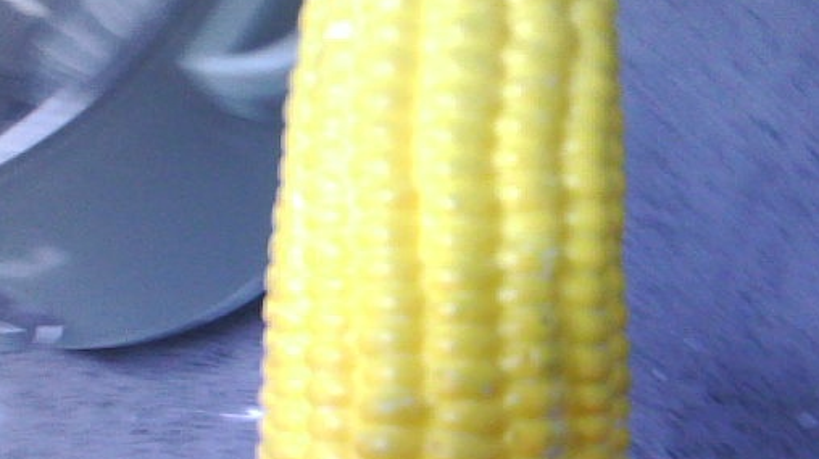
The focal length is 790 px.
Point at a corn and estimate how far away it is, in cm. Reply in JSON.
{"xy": [450, 351], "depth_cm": 8.1}
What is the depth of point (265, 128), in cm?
23.1
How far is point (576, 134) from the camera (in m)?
0.086
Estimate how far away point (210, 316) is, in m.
0.292
